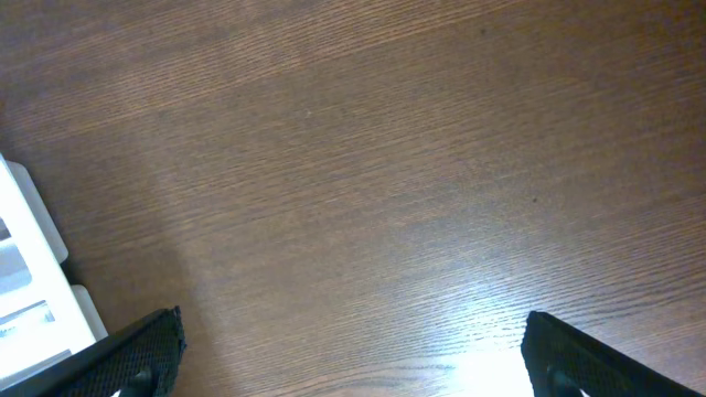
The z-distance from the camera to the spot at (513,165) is 28.3 cm.
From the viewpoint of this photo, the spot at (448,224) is 28.7 cm away.
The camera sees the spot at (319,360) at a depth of 29.9 cm.
